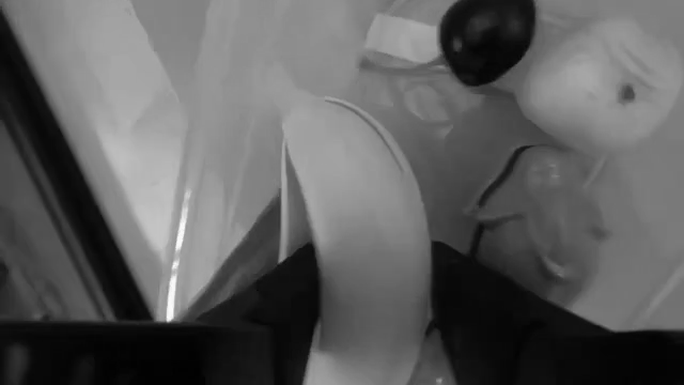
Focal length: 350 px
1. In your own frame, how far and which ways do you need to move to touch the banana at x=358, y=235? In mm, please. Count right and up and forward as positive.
-7, 17, -20
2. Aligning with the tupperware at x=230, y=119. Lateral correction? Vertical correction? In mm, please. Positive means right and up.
-61, 35
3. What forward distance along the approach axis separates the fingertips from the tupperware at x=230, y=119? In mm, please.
57
